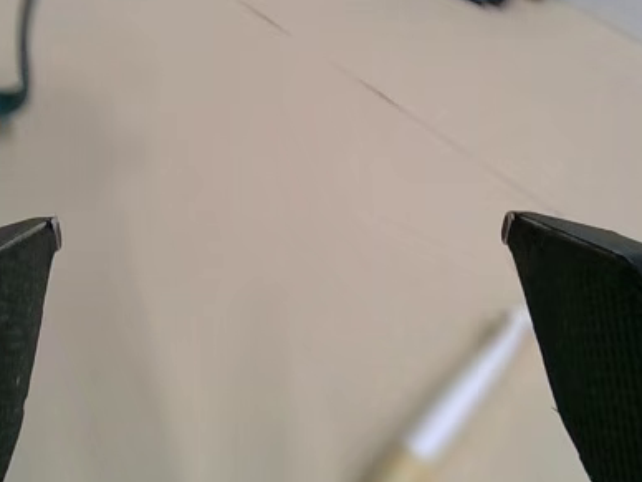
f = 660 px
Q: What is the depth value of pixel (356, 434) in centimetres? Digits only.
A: 19.6
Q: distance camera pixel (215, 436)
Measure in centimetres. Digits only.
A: 18.2
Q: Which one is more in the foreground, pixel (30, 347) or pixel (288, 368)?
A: pixel (30, 347)
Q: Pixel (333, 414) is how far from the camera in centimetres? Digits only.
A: 19.9
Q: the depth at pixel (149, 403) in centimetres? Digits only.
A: 18.3
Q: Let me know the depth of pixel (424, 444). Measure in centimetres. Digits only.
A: 19.9
